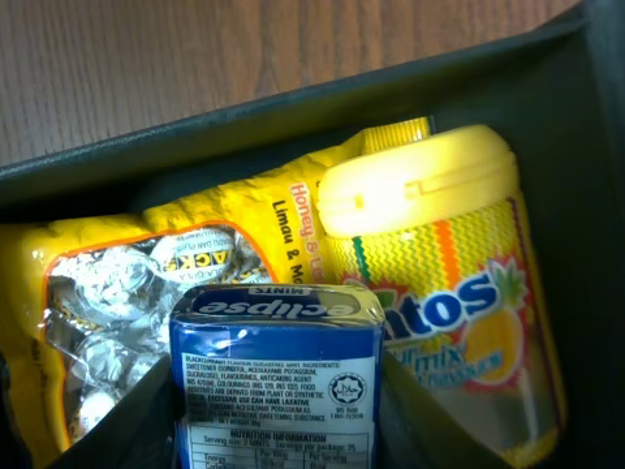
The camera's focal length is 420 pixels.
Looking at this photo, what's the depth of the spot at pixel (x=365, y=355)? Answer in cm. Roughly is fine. Approximately 7 cm.
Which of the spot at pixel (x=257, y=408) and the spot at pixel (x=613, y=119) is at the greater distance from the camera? I think the spot at pixel (x=613, y=119).
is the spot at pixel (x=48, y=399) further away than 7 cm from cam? Yes
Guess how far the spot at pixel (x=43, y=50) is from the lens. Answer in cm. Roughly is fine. Maybe 15 cm.
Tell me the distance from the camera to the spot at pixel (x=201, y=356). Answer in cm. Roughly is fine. About 7 cm from the camera.
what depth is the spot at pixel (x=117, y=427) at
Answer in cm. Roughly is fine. Roughly 6 cm from the viewpoint.
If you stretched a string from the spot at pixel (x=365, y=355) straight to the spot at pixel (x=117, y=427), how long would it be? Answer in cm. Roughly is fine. 4 cm or so.
